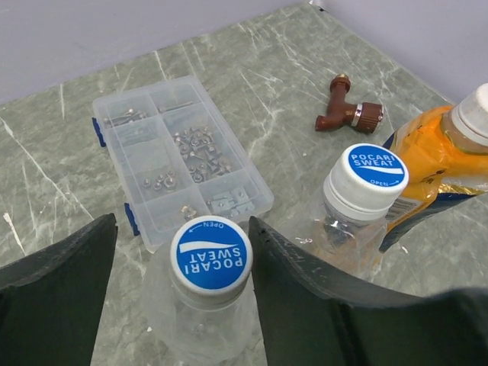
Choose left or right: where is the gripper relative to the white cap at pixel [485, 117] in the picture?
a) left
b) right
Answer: a
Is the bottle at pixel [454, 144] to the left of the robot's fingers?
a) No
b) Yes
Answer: a
